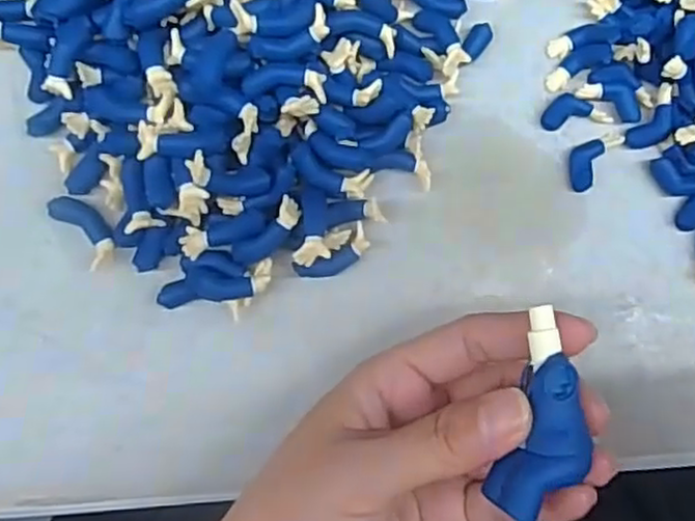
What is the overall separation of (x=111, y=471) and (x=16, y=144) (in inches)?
4.73

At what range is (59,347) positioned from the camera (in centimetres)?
26.4

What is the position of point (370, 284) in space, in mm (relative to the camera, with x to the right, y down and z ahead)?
(10, 8, 266)

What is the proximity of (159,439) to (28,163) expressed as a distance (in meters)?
0.11

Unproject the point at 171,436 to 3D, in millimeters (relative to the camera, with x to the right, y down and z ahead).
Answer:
(-60, 60, 264)

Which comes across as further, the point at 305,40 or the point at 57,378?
the point at 57,378

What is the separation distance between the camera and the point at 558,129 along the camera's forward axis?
0.27 metres

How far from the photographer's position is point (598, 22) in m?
0.26

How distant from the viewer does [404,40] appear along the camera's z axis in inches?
10.07

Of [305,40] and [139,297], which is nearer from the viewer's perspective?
[305,40]

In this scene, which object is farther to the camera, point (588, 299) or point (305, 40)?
point (588, 299)

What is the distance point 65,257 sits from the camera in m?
0.26

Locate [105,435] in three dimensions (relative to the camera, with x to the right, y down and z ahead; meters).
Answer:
(-0.082, 0.058, 0.262)

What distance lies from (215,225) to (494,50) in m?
0.13

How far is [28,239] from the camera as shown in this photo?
0.863ft

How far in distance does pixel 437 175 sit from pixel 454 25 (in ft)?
0.19

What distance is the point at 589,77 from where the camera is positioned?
0.860 ft

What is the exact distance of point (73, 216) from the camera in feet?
0.84

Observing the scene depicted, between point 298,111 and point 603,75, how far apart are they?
12.4cm

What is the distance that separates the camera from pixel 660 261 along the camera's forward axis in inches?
10.43

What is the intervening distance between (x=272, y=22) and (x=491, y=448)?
15.0 centimetres
